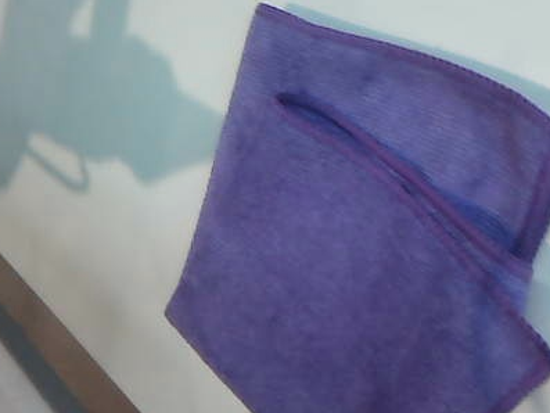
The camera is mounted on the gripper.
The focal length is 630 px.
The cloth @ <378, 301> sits 237 mm from the camera.
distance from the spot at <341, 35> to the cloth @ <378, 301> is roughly 104 mm
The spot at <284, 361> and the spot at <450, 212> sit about 98 mm from each other.
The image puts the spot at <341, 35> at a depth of 245 mm.
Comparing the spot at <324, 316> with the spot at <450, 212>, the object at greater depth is the spot at <324, 316>.
